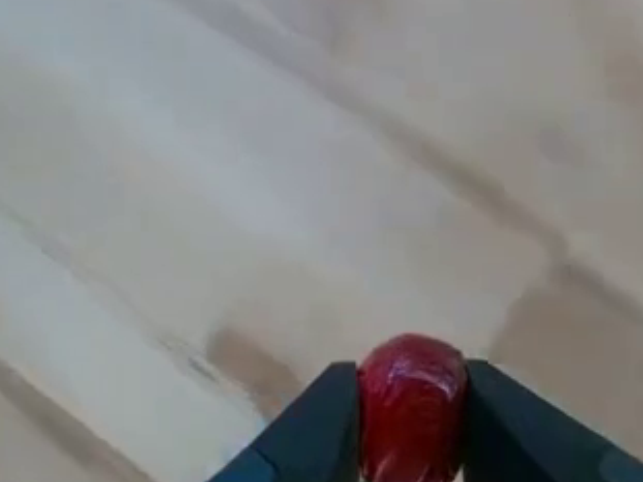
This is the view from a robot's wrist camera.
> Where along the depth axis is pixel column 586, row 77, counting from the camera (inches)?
About 6 inches from the camera.
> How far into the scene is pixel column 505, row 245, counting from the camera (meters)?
Approximately 0.16 meters.
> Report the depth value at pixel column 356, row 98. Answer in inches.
It's roughly 6 inches from the lens.
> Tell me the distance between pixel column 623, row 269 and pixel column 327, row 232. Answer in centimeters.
Straight line: 7 centimeters.
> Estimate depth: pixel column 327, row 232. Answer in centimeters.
That's 17 centimeters.
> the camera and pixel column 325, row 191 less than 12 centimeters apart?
No
